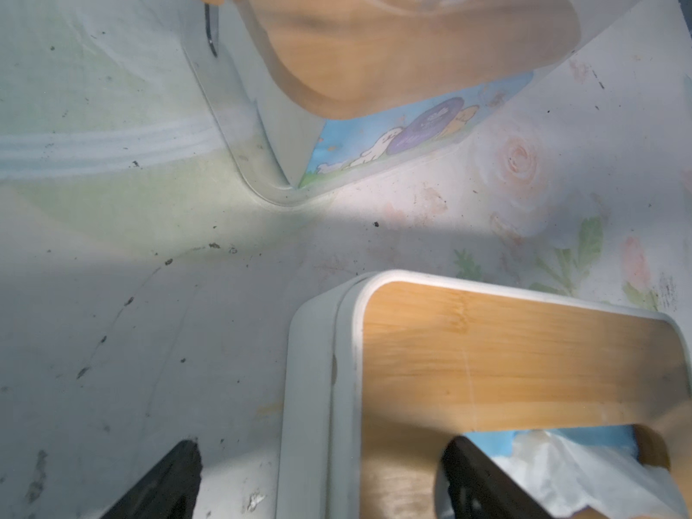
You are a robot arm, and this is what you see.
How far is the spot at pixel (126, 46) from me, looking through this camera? approximately 14.1 cm
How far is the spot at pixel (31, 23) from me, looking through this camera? approximately 12.6 cm
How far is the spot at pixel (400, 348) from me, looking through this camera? approximately 8.7 cm
